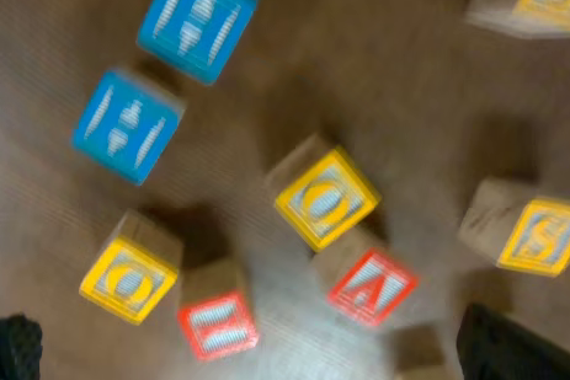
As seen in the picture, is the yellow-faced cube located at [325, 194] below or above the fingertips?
In the picture, the yellow-faced cube located at [325, 194] is above the fingertips.

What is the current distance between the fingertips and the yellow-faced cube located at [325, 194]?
Looks like 78 mm.

